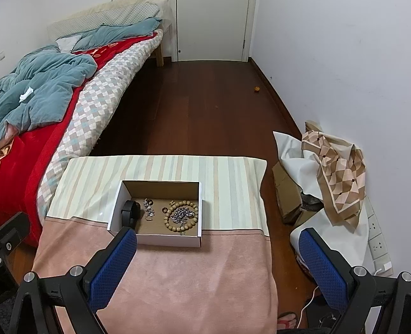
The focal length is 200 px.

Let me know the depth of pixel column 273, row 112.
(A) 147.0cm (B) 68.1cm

A

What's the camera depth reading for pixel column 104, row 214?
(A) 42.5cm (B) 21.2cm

A

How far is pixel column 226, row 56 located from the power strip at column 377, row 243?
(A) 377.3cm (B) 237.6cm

B

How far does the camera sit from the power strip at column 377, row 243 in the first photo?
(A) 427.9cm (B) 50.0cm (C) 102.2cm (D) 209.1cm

B

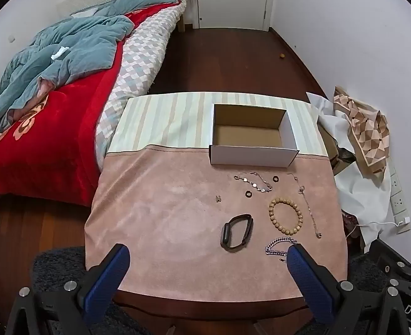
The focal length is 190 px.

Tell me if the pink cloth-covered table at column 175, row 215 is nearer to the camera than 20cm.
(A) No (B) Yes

A

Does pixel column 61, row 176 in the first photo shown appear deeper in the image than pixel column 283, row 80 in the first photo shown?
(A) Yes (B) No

B

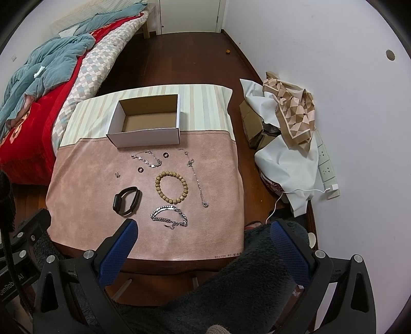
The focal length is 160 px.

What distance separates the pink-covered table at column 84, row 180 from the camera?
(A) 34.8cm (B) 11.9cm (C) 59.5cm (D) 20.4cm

A

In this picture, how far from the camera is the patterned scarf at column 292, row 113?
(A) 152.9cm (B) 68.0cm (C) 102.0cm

B

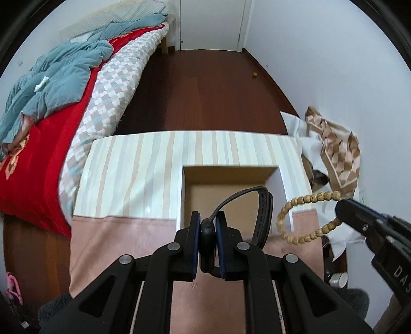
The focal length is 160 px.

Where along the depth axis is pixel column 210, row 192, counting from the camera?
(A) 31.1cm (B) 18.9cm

A

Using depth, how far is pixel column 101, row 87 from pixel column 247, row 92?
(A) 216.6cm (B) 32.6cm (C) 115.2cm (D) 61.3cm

C

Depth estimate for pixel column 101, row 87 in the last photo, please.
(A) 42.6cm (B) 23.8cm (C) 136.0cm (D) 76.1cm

A

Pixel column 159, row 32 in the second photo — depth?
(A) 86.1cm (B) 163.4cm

A

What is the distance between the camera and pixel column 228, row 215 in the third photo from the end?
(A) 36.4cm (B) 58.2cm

A

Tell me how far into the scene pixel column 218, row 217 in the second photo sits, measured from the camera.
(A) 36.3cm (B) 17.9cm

A

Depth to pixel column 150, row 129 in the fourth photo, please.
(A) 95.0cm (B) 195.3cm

A

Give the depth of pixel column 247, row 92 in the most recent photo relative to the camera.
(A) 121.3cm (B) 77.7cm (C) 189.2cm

A

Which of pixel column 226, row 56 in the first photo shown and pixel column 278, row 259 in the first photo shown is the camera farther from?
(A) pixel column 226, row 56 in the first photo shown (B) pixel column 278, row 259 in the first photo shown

A

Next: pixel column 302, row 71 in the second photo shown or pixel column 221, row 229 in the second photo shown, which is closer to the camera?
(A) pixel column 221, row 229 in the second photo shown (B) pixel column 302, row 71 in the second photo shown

A

